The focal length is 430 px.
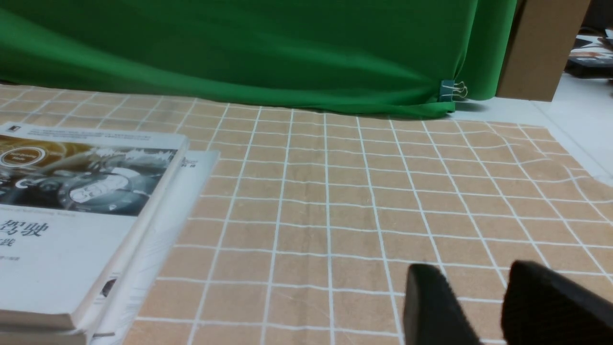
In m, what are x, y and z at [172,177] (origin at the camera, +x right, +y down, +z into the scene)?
(-0.141, -0.003, 0.428)

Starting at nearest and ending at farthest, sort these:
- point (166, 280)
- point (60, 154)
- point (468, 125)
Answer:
point (166, 280) → point (60, 154) → point (468, 125)

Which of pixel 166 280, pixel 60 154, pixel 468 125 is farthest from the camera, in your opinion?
pixel 468 125

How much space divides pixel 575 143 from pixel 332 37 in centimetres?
34.9

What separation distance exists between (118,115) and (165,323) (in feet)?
1.20

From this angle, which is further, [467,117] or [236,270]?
[467,117]

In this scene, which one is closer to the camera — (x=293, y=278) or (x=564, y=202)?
(x=293, y=278)

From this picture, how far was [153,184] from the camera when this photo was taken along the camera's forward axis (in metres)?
0.38

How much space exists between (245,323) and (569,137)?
0.50 meters

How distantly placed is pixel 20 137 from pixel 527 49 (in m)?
0.68

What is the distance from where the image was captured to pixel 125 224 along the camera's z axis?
1.069ft

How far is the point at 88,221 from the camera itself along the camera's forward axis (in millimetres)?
327

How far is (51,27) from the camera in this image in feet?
2.02

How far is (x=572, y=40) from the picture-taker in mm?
653

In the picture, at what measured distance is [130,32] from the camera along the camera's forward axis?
2.020 feet

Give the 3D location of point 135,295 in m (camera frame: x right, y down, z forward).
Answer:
(-0.124, 0.079, 0.300)

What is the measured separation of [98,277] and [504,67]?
639 millimetres

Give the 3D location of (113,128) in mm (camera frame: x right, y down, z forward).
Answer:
(-245, -63, 528)

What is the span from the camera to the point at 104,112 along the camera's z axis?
1.861ft

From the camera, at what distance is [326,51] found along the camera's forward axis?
24.37 inches

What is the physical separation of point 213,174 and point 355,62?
0.29m

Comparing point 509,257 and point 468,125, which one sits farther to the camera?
point 468,125

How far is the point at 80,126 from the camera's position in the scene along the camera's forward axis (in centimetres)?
52.5
